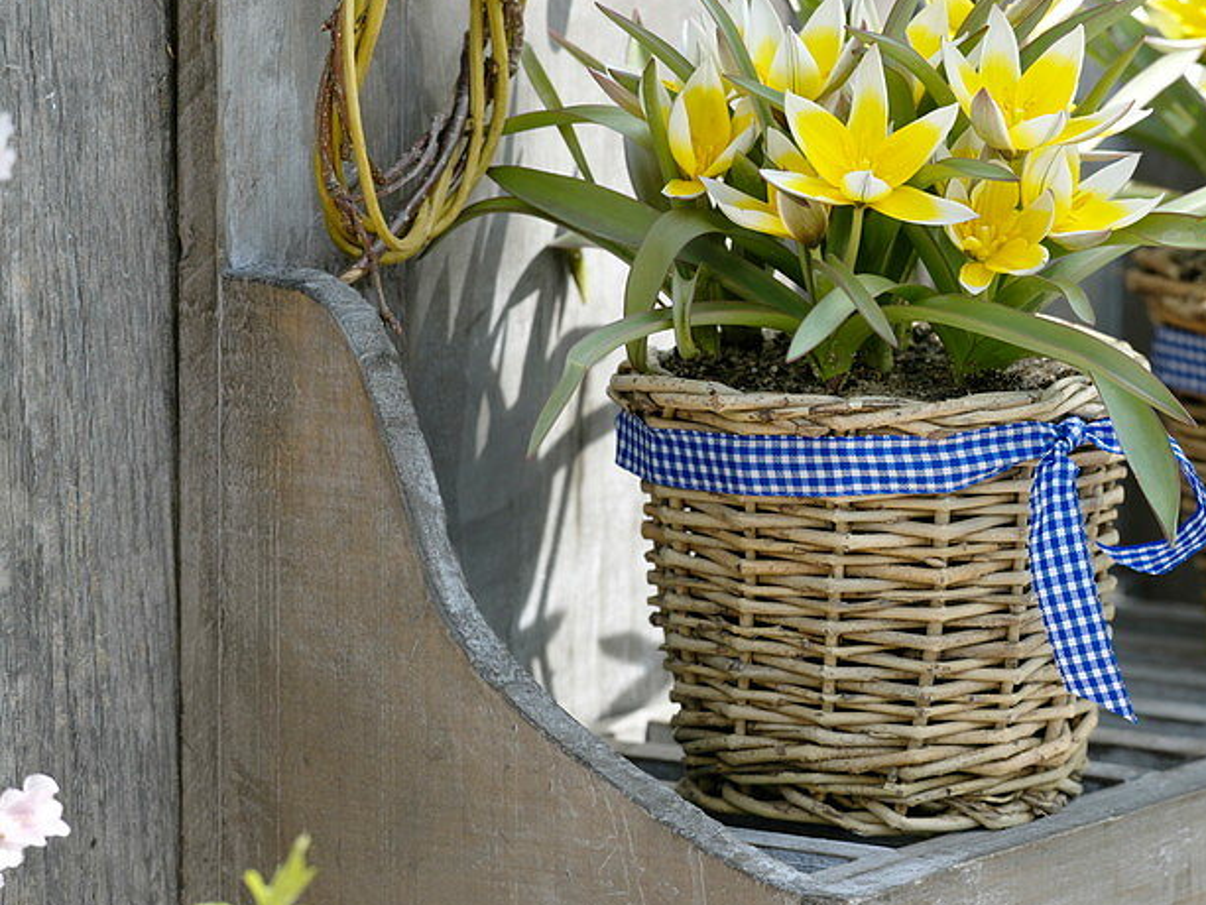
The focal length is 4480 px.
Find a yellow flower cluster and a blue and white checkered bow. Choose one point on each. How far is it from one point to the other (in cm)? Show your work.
Yellow flower cluster: pixel (905, 126), depth ≈ 116.2 cm
Blue and white checkered bow: pixel (937, 477), depth ≈ 116.2 cm
Offset in the image plane ≈ 9.1 cm
Depth offset = 116.2 - 116.2 = 0.0 cm
Distance = √(offset in the image plane² + depth offset²) = √(9.1² + 0.0²) = 9.1 cm
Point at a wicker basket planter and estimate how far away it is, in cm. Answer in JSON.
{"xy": [866, 624], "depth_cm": 117.7}
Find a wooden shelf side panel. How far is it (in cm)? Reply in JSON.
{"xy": [498, 839], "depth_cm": 116.2}
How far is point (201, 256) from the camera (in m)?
1.20
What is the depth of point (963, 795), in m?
1.21
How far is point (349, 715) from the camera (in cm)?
118.4
